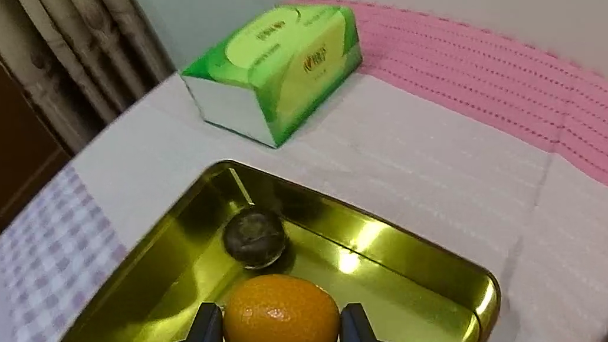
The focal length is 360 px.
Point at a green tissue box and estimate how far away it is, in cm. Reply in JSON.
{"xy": [278, 71], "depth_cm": 24.6}
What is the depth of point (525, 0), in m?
0.240
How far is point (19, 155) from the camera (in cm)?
100.0
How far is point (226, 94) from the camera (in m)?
0.267
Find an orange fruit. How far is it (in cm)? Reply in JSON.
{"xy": [282, 323], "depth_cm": 10.8}
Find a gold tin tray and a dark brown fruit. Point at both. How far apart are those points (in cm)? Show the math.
Gold tin tray: pixel (413, 251), depth ≈ 16.0 cm
Dark brown fruit: pixel (254, 237), depth ≈ 20.8 cm
Difference across the image ≈ 7.7 cm
Depth difference = 20.8 - 16.0 = 4.8 cm
Total distance = √(difference across the image² + depth difference²) = √(7.7² + 4.8²) = 9.1 cm
